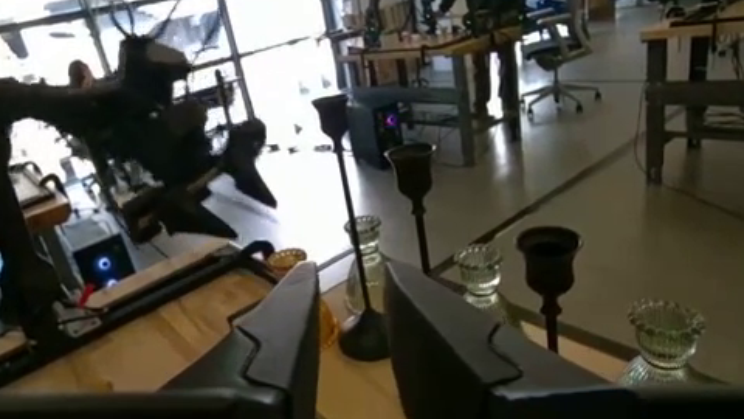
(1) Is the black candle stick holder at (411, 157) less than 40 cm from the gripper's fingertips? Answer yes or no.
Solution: yes
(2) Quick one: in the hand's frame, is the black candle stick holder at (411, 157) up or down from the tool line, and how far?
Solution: down 3.1 cm
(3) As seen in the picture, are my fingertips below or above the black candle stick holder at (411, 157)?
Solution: below
